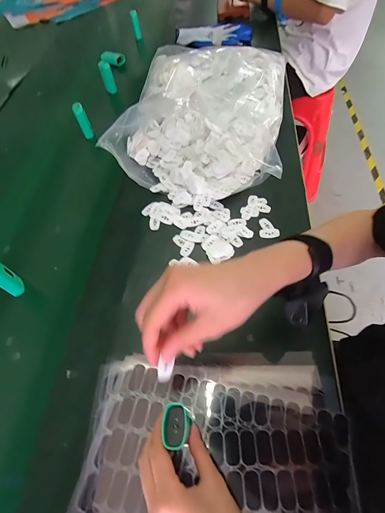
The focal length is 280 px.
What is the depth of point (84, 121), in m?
0.617
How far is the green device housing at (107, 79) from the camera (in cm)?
72.0
